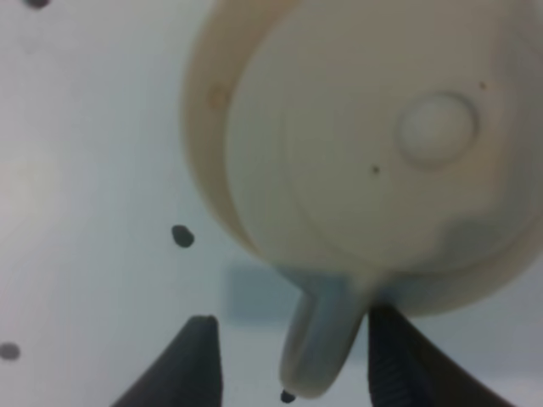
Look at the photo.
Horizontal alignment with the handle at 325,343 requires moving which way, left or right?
right
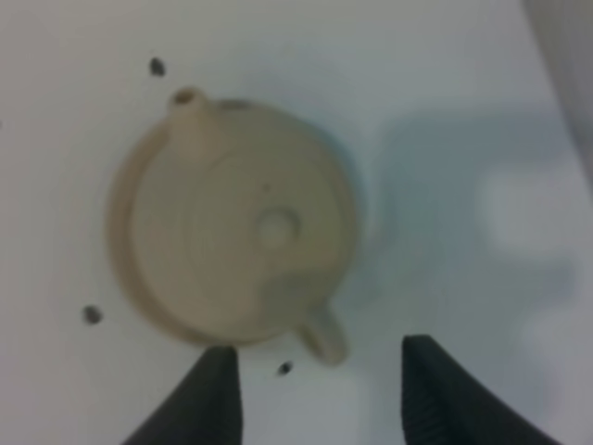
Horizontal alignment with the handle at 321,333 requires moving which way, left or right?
right
